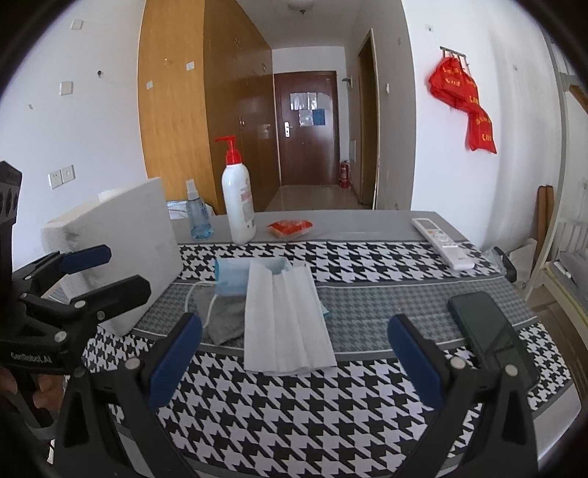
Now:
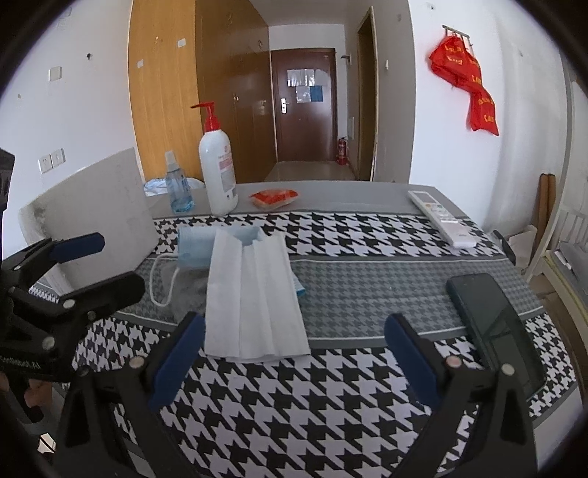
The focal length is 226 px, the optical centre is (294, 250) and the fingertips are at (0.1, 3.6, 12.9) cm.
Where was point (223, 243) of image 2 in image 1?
[257, 273]
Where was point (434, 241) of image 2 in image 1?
[437, 265]
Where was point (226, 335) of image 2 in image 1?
[264, 353]
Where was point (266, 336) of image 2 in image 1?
[299, 352]
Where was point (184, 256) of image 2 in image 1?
[222, 284]
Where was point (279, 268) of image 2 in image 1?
[307, 295]
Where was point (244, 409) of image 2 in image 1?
[283, 414]
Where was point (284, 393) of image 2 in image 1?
[317, 398]
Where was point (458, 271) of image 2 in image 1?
[457, 291]
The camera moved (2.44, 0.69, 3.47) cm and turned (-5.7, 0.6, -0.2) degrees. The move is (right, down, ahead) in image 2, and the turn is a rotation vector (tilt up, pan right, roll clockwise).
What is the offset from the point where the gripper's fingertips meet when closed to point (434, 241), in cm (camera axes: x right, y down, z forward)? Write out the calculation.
In image 1: (437, 265)
Lens distortion: too large to triangulate
Estimated depth ≈ 28.2 cm
Right of the camera ≈ 20.5 cm
Down from the camera ≈ -1.3 cm
Offset = (right, down, depth) - fingertips = (20.5, -1.3, 28.2) - (0.1, 3.6, 12.9) = (20.4, -4.9, 15.3) cm
Between the fingers? no
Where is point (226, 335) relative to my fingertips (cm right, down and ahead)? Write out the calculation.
In image 1: (264, 353)
Lens distortion: too large to triangulate
Estimated depth ≈ 16.9 cm
Right of the camera ≈ -5.5 cm
Down from the camera ≈ 7.0 cm
Offset = (right, down, depth) - fingertips = (-5.5, 7.0, 16.9) - (0.1, 3.6, 12.9) = (-5.6, 3.4, 4.0) cm
Between the fingers? no
